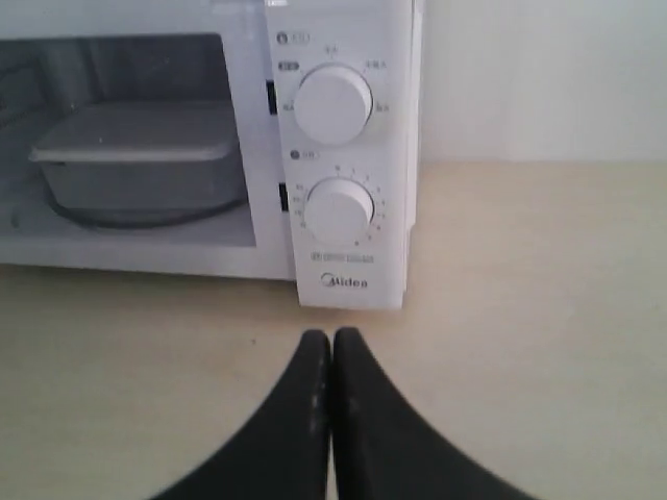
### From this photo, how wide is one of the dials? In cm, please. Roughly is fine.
around 4 centimeters

